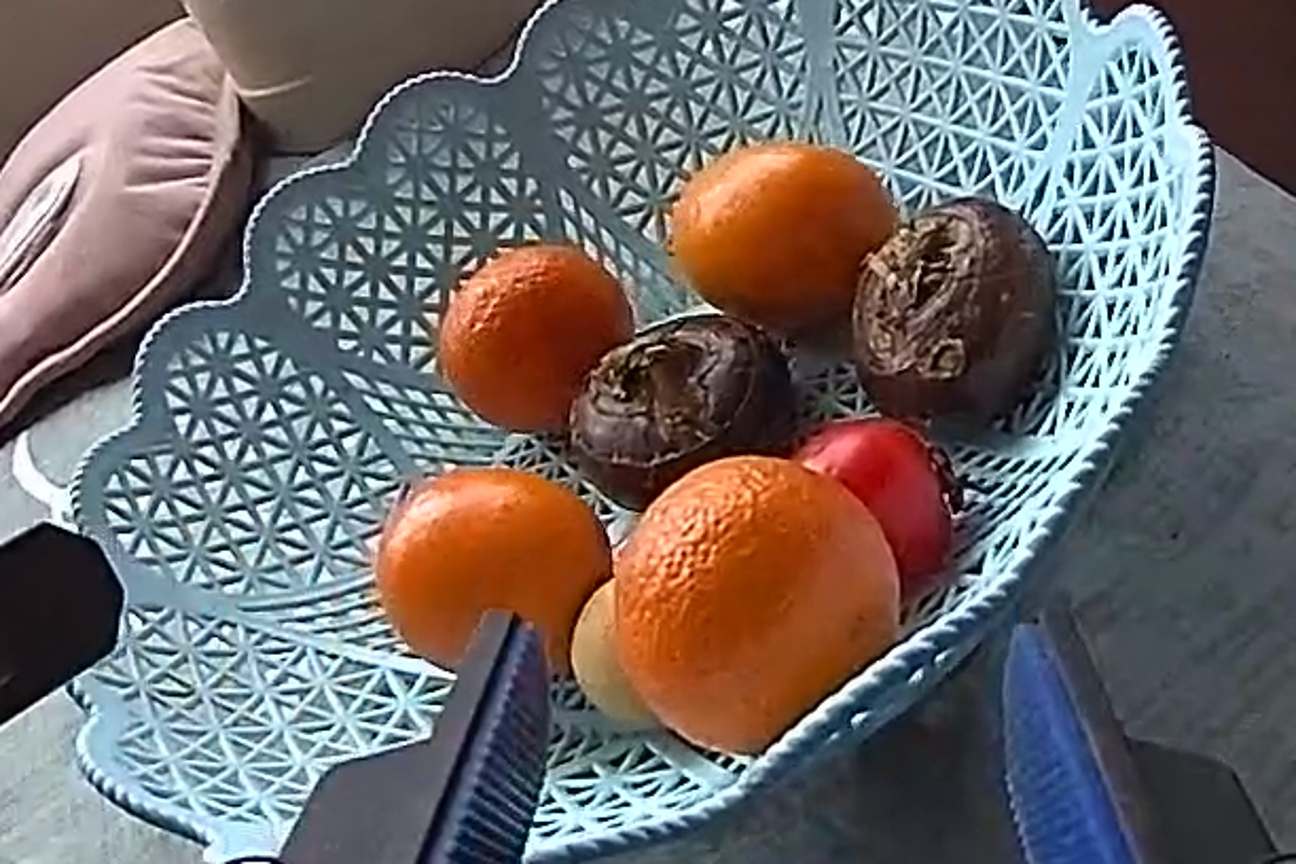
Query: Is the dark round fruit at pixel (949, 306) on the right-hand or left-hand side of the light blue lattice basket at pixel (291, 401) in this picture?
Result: Right.
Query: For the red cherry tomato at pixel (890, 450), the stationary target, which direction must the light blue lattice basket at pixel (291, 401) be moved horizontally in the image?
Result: Right.
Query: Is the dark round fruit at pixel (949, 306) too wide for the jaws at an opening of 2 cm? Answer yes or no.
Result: Yes.
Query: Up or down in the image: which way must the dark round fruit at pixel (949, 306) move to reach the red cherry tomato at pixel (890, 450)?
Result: Down.
